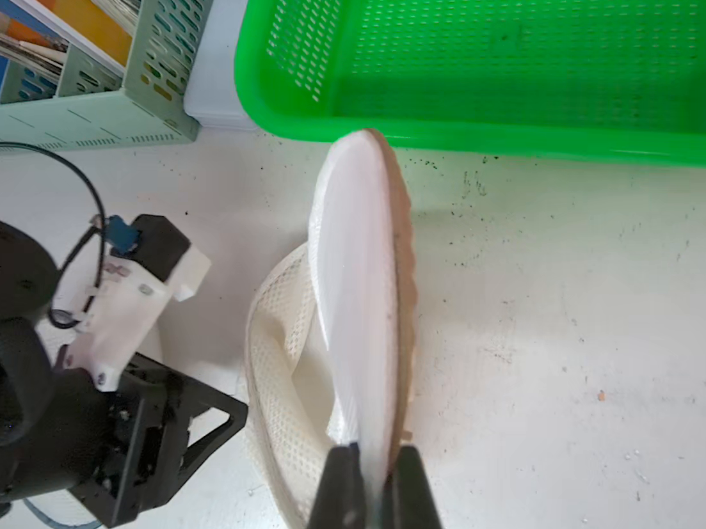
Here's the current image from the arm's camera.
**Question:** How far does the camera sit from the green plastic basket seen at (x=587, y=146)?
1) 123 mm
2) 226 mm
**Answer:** 2) 226 mm

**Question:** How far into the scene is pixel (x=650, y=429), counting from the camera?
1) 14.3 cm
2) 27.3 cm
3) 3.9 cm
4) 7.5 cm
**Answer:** 2) 27.3 cm

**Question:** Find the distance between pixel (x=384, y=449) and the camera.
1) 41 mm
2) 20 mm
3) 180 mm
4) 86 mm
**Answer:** 4) 86 mm

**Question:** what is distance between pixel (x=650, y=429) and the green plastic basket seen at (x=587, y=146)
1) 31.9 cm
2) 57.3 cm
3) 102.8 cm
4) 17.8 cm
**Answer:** 4) 17.8 cm

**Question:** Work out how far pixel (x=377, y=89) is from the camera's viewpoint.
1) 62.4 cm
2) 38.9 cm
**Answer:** 2) 38.9 cm

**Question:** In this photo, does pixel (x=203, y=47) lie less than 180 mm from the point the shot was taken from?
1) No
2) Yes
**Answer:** 1) No

